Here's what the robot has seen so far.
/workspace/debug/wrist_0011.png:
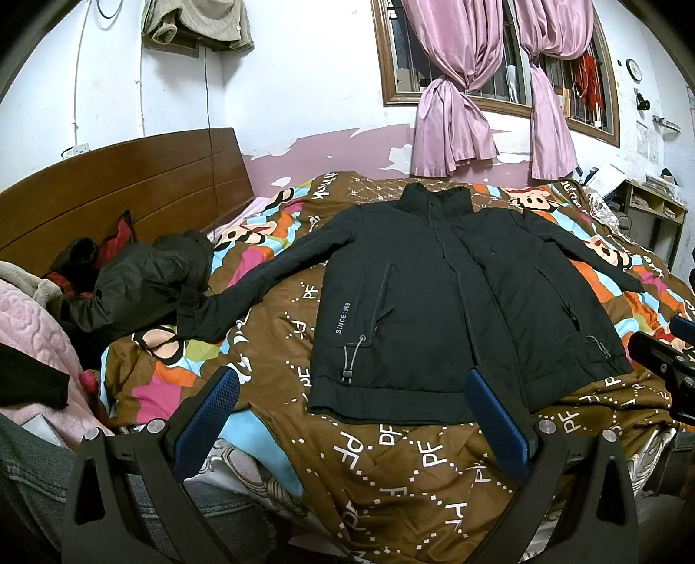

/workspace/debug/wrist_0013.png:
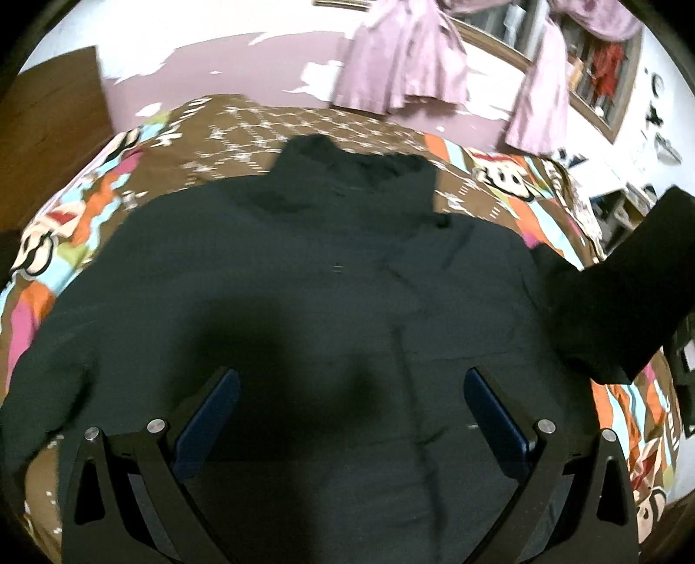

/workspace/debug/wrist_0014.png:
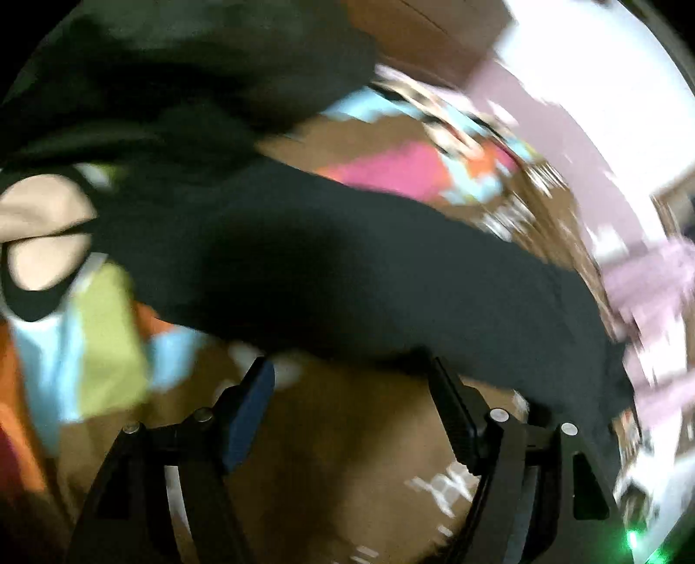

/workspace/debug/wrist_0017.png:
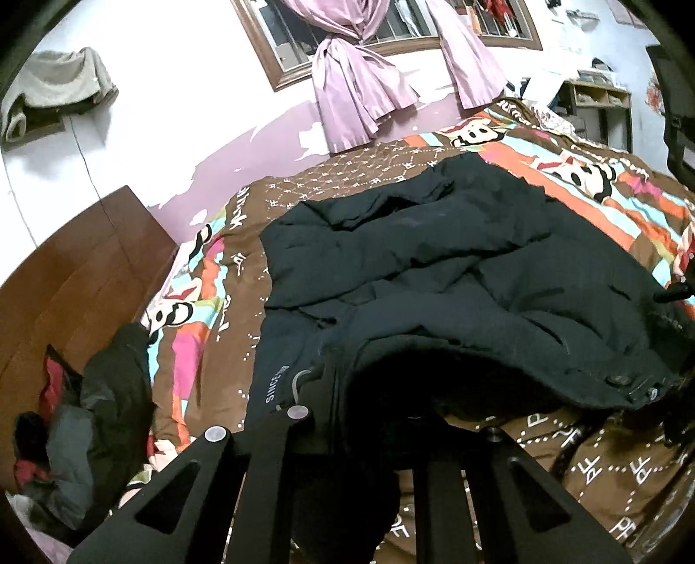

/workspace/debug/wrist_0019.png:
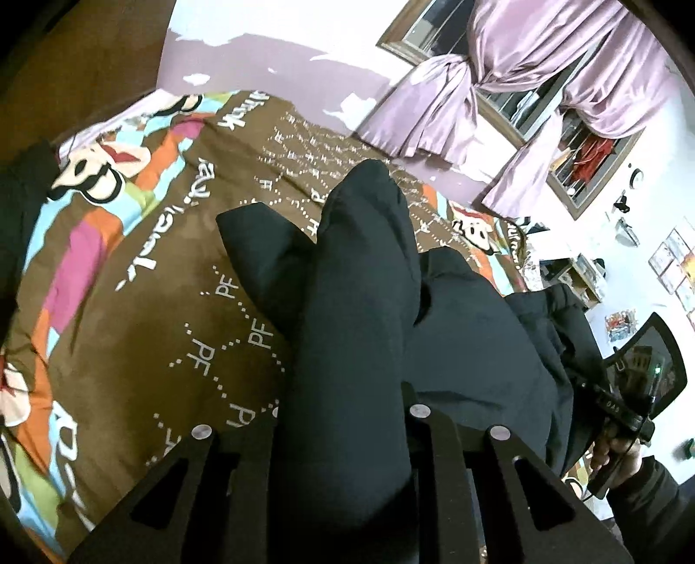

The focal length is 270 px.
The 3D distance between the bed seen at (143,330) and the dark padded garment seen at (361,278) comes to 26.4 cm.
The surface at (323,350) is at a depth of 8.9 cm.
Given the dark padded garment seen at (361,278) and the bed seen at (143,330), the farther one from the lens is the bed.
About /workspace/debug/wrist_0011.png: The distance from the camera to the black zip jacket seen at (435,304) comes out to 34.5 cm.
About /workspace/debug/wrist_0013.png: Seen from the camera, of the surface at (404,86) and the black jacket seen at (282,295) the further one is the surface at (404,86).
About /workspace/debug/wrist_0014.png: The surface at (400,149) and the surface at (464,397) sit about 27.2 cm from each other.
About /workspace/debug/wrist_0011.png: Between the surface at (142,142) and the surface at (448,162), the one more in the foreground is the surface at (142,142).
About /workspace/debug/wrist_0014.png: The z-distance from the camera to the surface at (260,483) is 9.5 cm.
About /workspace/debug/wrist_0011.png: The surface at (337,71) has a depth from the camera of 108.6 cm.
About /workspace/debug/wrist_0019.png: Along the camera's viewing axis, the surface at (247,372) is 24.2 cm out.
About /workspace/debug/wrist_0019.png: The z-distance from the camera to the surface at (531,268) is 120.5 cm.
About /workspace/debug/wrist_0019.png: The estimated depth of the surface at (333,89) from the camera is 85.4 cm.
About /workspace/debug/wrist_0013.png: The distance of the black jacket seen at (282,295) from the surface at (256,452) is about 12.3 cm.
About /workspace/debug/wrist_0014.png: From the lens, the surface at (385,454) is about 11.7 cm away.
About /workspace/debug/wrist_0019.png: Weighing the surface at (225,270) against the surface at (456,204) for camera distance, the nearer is the surface at (225,270).
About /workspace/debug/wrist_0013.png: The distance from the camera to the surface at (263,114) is 58.1 cm.
